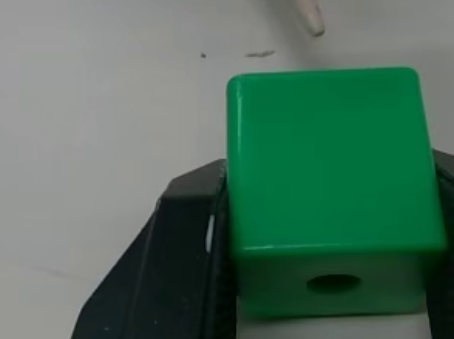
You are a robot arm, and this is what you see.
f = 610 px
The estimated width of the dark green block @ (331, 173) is 3 centimetres.
